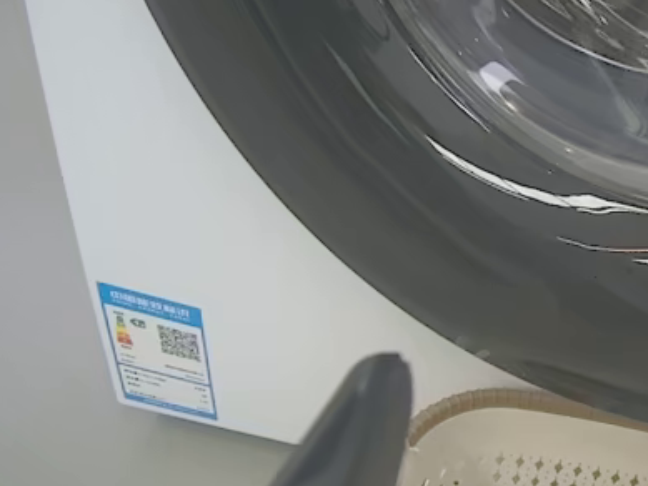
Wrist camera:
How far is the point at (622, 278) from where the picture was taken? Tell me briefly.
The estimated depth of the point at (622, 278) from the camera is 38.6cm.
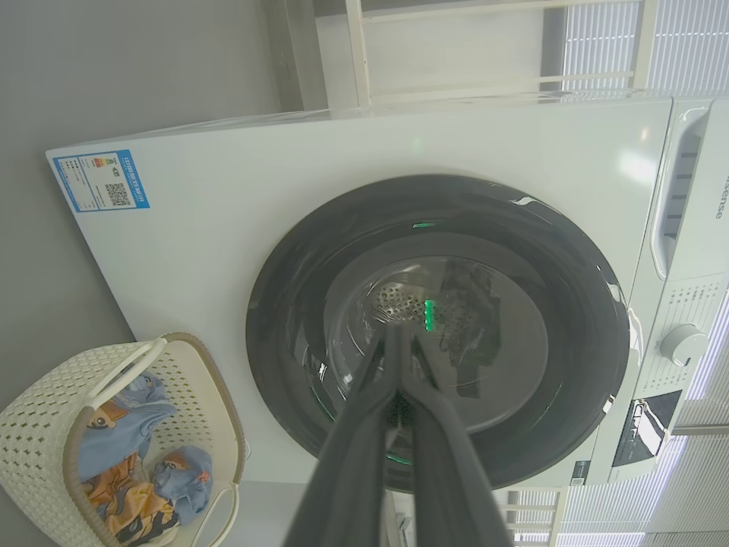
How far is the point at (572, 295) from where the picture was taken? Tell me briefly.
The estimated depth of the point at (572, 295) from the camera is 40.0cm.
